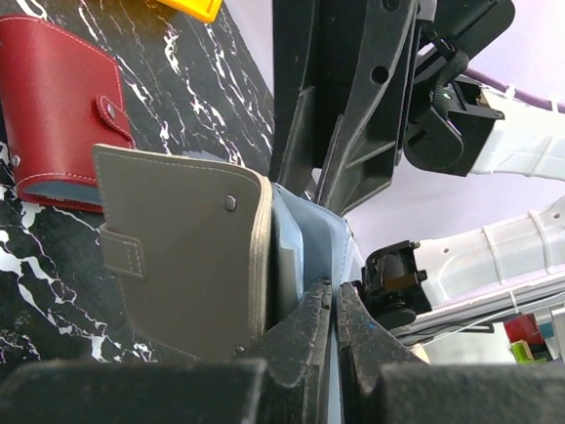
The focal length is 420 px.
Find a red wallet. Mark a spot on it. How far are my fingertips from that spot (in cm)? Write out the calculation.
Where the fingertips would meet: at (333, 289), depth ≈ 14.9 cm
Red wallet: at (59, 75), depth ≈ 24.5 cm
Ahead = object depth − fingertip depth = 24.5 − 14.9 = 9.6 cm
Right of the fingertips ≈ -16.2 cm
Down from the fingertips ≈ -11.3 cm
Distance = √(ahead² + right² + down²) = √(9.6² + (-16.2)² + (-11.3)²) = 22.0 cm
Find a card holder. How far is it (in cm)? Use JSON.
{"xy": [187, 207], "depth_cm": 16.8}
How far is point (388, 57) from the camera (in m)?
0.194
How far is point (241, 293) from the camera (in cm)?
16.5
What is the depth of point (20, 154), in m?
0.222
